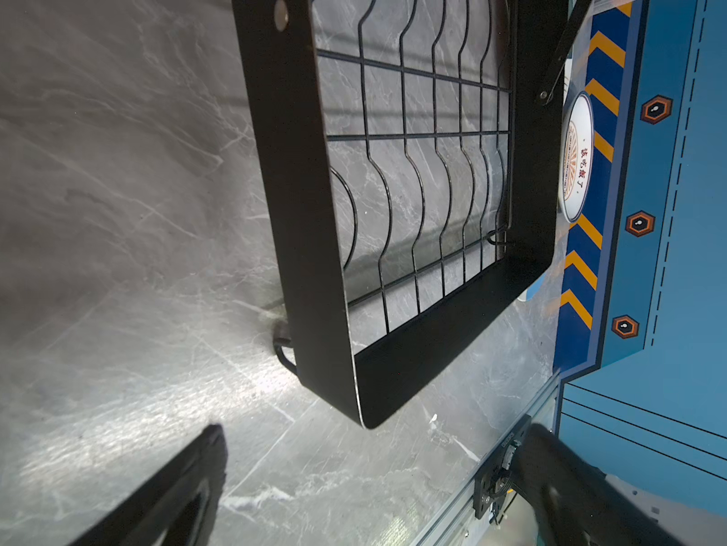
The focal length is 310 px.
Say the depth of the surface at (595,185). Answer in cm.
roughly 61.6 cm
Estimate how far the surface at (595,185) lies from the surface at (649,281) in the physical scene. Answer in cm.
roughly 20.5 cm
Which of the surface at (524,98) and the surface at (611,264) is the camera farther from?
the surface at (611,264)
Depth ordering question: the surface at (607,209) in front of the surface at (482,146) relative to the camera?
no
